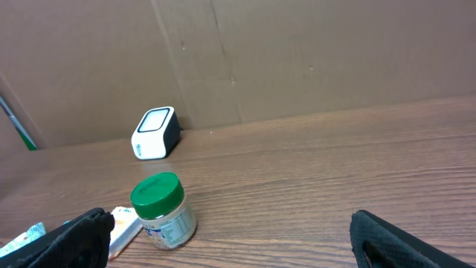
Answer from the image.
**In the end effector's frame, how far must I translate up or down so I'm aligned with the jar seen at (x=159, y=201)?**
The up/down offset of the jar seen at (x=159, y=201) from the tool axis, in the end effector's frame, is 125 millimeters down.

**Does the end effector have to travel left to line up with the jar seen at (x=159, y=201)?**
yes

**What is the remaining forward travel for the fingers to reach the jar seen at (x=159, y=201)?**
Only counting the approach direction, the jar seen at (x=159, y=201) is forward of the fingertip plane by 158 millimeters.

